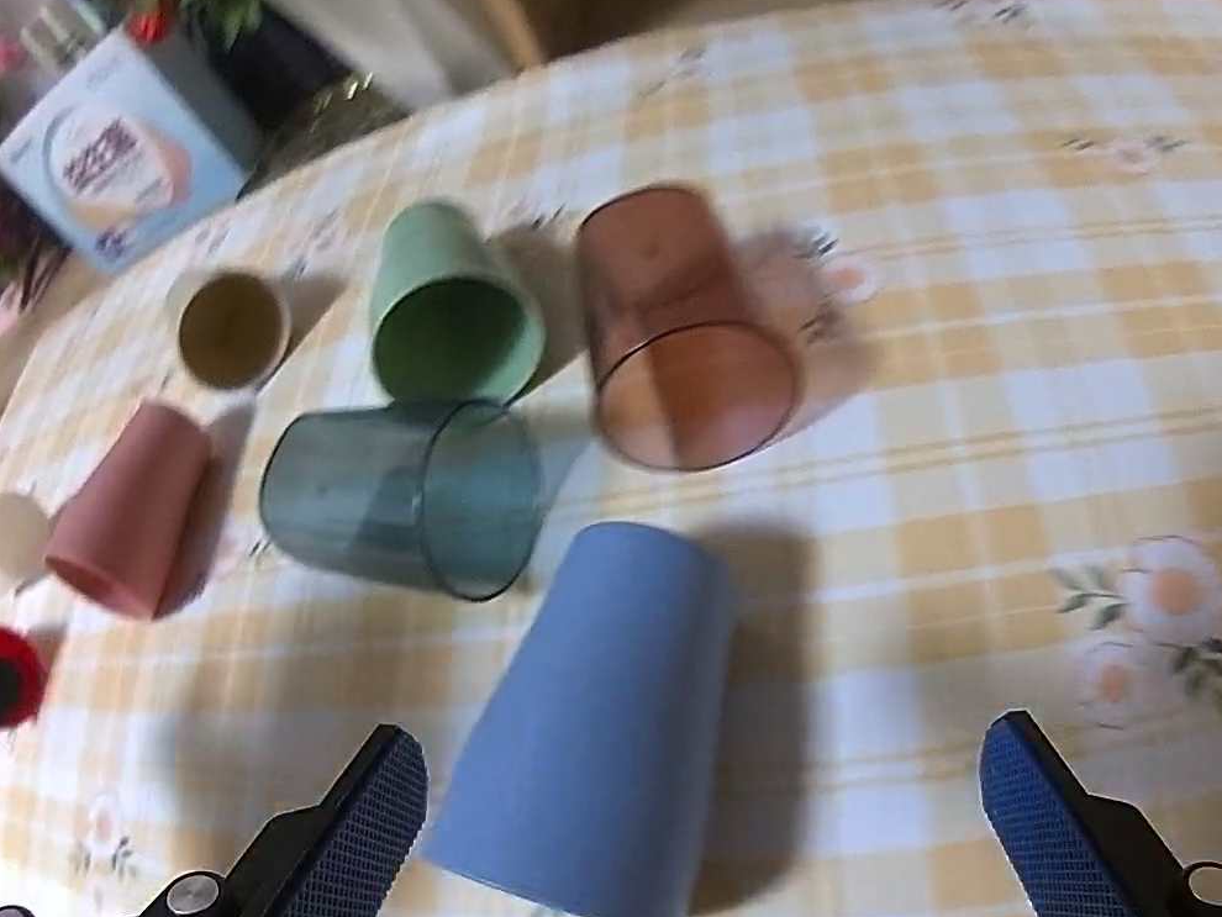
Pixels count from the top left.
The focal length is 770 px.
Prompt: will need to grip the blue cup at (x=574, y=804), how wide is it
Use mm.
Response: Approximately 60 mm

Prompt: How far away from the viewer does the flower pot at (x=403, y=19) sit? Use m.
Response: Approximately 0.425 m

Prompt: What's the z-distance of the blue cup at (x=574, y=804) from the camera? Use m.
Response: Approximately 0.168 m

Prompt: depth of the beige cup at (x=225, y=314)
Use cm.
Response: Approximately 36.7 cm

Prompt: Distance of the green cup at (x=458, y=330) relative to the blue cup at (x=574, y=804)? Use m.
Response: Approximately 0.243 m

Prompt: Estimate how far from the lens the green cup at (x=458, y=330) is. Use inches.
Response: Approximately 13.2 in

